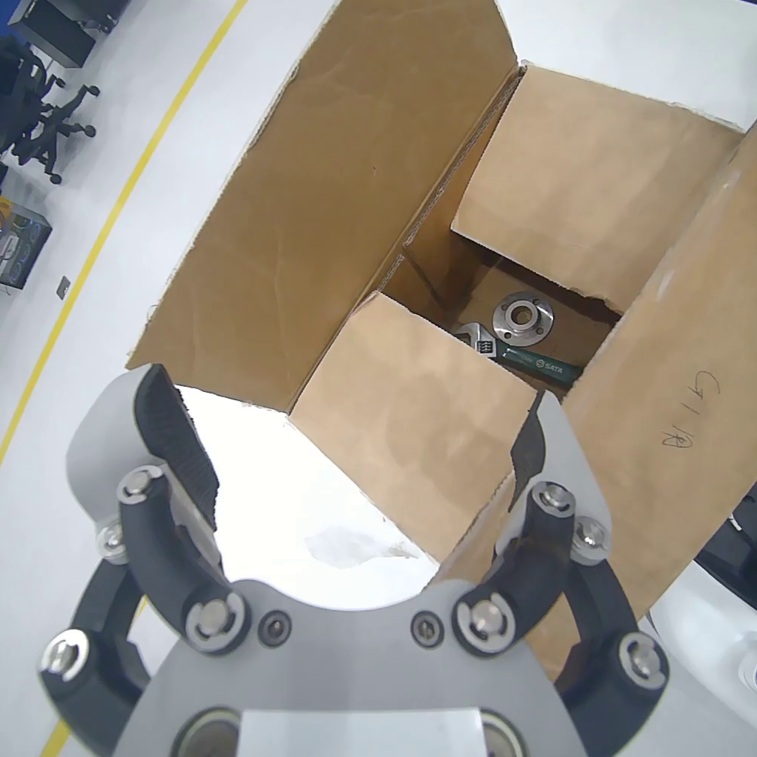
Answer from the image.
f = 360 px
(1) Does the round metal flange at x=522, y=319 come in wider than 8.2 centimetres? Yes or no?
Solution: No
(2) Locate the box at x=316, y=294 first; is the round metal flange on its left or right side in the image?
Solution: right
